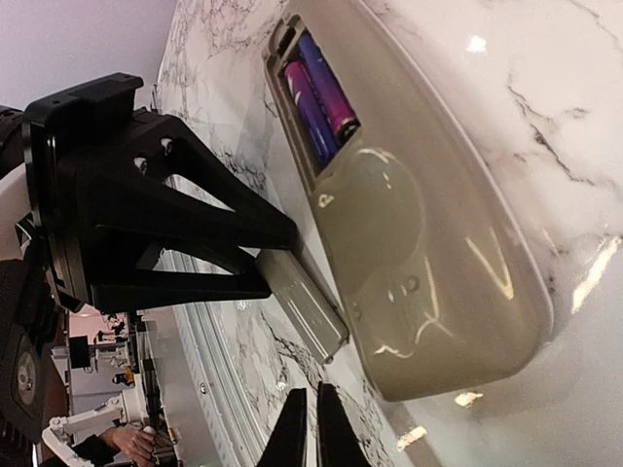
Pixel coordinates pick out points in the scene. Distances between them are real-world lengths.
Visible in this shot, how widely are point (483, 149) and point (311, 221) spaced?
0.072 m

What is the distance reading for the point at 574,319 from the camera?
4.9 centimetres

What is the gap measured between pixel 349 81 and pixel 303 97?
0.077 feet

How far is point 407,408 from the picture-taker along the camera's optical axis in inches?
3.37

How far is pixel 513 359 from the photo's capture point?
46mm

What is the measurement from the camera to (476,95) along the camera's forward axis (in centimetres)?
6.7

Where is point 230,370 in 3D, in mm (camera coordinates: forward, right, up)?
(213, -50, -95)

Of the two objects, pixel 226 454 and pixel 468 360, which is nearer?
pixel 468 360

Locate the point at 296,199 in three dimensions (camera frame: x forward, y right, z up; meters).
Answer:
(0.136, -0.003, 0.013)

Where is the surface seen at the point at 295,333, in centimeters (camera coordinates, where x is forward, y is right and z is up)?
(13.9, -0.4, -4.4)

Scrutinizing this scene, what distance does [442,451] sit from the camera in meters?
0.074

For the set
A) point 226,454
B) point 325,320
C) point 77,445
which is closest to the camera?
point 325,320

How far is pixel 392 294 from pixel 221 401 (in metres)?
0.225

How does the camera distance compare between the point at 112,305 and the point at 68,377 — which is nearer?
the point at 112,305

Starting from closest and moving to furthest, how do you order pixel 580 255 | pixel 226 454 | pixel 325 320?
pixel 580 255 → pixel 325 320 → pixel 226 454

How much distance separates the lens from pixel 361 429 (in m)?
0.068

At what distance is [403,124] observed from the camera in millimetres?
61

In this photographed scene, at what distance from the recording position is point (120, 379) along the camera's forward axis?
2772 mm

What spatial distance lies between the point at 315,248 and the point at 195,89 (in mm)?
240

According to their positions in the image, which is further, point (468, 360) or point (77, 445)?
point (77, 445)

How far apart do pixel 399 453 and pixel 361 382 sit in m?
0.028

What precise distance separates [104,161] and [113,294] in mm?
55

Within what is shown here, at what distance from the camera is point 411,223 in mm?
61
